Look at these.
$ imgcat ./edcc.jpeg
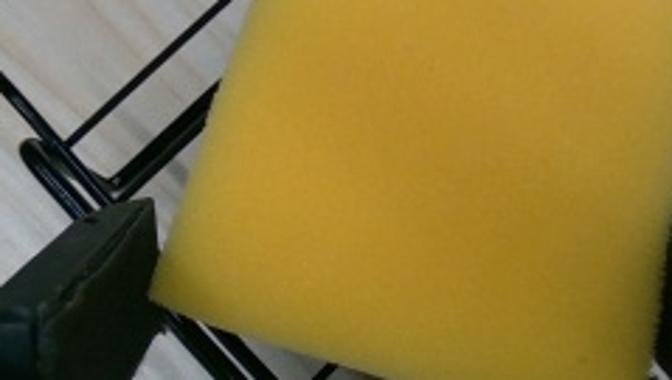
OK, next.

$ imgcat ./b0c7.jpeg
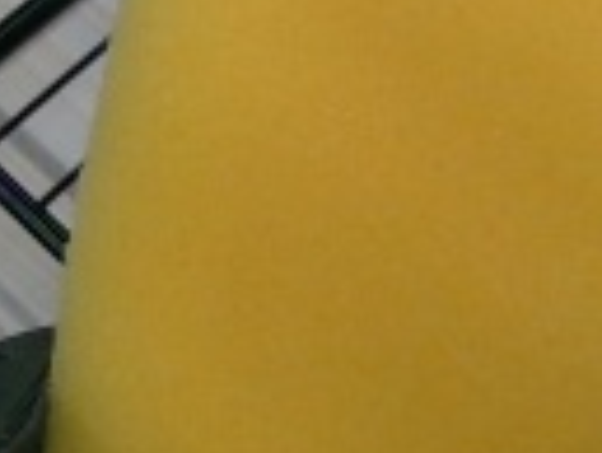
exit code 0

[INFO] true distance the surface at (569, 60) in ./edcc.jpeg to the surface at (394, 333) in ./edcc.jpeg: 47mm
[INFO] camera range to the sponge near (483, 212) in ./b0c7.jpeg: 87mm
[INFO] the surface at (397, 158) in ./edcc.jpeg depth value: 89mm
